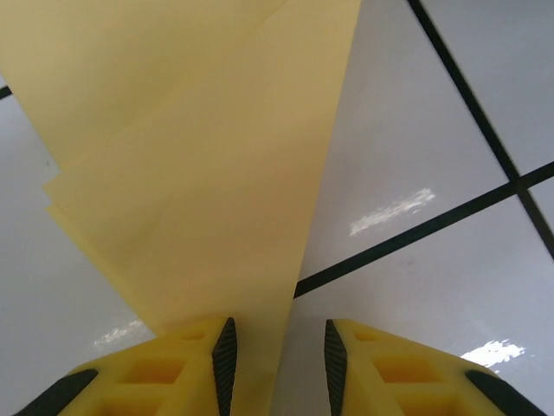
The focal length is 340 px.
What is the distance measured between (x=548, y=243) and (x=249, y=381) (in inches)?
3.81

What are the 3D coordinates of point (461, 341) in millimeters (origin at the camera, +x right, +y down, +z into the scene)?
(54, 38, 97)

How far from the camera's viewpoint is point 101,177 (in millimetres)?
111

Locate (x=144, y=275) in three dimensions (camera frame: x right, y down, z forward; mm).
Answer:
(-41, 21, 108)

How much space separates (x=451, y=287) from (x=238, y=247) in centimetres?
6.4

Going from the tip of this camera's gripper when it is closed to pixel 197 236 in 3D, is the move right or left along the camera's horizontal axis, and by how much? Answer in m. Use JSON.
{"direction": "left", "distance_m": 0.026}

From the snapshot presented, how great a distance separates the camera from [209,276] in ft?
0.351

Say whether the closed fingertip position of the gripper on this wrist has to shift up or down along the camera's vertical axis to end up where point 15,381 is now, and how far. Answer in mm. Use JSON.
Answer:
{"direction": "down", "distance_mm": 19}

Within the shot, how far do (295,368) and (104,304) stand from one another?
62 mm

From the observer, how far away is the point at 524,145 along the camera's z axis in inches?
3.99

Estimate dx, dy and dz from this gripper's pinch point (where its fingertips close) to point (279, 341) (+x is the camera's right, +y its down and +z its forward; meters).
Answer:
(0.000, 0.005, 0.008)

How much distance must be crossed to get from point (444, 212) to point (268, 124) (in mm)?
60

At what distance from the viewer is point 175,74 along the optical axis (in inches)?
4.49

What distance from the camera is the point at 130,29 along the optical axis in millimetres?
115

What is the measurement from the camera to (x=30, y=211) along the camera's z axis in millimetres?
110

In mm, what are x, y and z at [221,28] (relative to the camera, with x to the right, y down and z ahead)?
(-18, -61, 114)

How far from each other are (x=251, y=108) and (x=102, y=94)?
0.051 metres

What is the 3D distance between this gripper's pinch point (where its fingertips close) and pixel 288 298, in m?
0.012

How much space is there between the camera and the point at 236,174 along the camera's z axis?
0.109 m

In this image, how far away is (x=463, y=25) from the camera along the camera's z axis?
0.106m

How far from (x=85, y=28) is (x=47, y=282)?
85 millimetres

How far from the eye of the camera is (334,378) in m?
0.082
